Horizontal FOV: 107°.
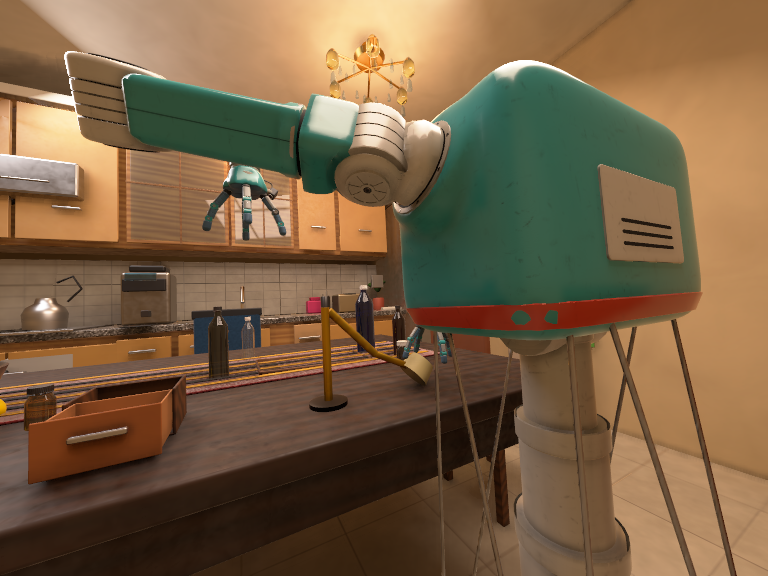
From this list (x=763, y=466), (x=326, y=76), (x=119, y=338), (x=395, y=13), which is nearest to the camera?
(x=763, y=466)

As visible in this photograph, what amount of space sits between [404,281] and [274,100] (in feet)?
10.162

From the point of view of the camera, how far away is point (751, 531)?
1186 millimetres

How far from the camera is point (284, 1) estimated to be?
6.059 ft

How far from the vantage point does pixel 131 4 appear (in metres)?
1.820

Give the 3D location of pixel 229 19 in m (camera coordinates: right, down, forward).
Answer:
(-1.054, -1.831, 1.944)

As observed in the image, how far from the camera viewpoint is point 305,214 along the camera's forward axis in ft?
9.975

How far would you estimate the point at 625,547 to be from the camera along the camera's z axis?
1.253ft

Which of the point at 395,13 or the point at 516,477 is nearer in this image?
the point at 516,477

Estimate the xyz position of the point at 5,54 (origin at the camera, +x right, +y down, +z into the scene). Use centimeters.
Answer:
(-281.5, -173.7, 212.0)

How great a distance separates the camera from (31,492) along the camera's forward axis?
394 millimetres

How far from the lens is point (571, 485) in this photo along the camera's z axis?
1.256 feet

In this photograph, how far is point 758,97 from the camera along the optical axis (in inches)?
58.52

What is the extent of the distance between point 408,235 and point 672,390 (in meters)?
2.385

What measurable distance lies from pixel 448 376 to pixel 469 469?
1.208 meters

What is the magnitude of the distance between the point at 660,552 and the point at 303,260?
3.527 meters

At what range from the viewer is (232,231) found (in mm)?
2722

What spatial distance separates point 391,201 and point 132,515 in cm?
53.4

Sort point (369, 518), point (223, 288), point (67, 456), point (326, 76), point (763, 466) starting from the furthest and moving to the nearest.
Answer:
point (223, 288) → point (326, 76) → point (763, 466) → point (369, 518) → point (67, 456)

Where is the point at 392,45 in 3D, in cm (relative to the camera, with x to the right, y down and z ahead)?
(6.6, -187.4, 220.3)

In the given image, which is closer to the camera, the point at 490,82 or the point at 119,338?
the point at 490,82

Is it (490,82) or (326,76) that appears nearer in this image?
(490,82)

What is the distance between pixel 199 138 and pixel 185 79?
9.929 feet
